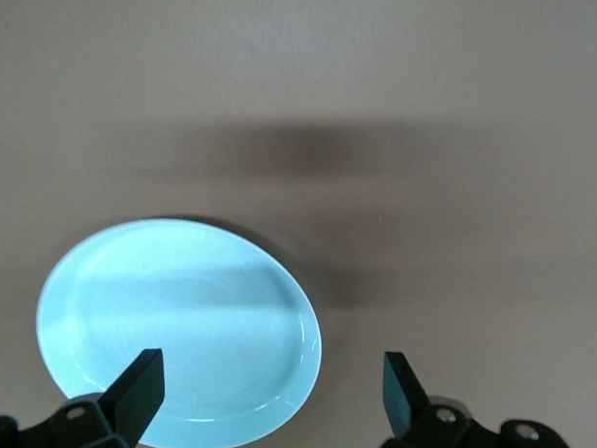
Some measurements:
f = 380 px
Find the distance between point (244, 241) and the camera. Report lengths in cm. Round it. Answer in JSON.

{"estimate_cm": 24}

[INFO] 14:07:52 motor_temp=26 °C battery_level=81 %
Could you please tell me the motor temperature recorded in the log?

26 °C

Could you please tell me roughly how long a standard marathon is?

About 42.2 kilometres

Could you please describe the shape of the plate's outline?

The plate has a round outline that looks slightly oval from this angle.

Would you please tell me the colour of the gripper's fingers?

Black

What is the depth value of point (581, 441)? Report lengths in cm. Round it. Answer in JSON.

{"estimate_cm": 30}

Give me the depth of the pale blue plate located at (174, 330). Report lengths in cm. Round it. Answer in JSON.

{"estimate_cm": 27}

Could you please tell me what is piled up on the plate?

Nothing, the plate is empty.

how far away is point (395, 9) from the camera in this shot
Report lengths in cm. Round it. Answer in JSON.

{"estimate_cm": 20}

